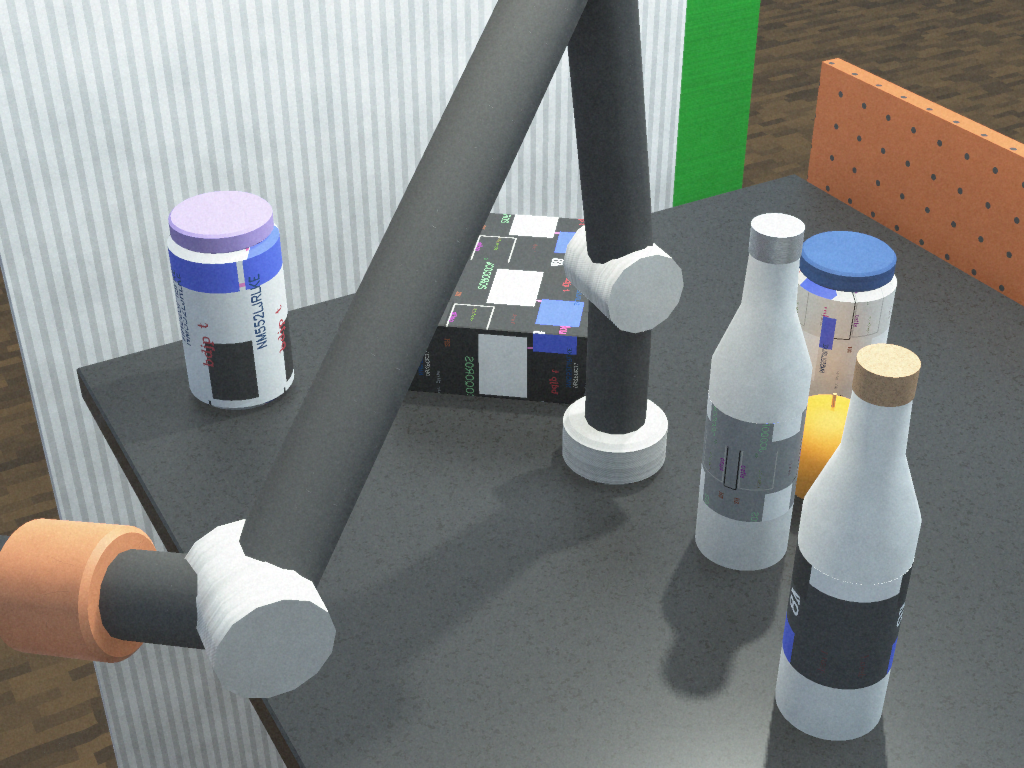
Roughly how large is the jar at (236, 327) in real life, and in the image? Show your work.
True span ≈ 15.9 cm
Opposite edges: (216, 192), (249, 408)
Span in the image = √((249 - 216)² + (408 - 192)²) = 219 px
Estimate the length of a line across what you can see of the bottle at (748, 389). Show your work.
True span ≈ 5.8 cm
Opposite edges: (709, 386), (808, 396)
Span in the image = √((808 - 709)² + (396 - 386)²) = 100 px
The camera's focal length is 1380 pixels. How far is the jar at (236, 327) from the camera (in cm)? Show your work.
Depth = focal length × true span / span in the image = 1380 × 15.9 / 219 = 100.2 cm
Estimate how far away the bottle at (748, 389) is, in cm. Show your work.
Depth = focal length × true span / span in the image = 1380 × 5.8 / 100 = 80.0 cm
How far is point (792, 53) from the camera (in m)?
4.050
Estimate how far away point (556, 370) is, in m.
1.024
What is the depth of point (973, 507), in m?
0.936
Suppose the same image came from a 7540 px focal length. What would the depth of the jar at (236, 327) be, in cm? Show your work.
Depth = focal length × true span / span in the image = 7540 × 15.9 / 219 = 547.4 cm
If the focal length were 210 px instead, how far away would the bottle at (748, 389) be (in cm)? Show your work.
Depth = focal length × true span / span in the image = 210 × 5.8 / 100 = 12.2 cm
